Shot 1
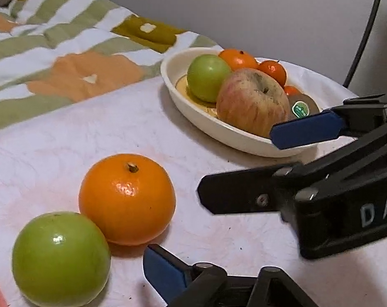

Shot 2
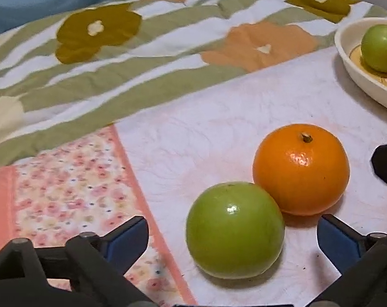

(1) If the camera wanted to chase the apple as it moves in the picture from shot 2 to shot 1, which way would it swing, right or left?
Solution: left
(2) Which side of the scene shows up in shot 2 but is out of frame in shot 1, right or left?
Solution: left
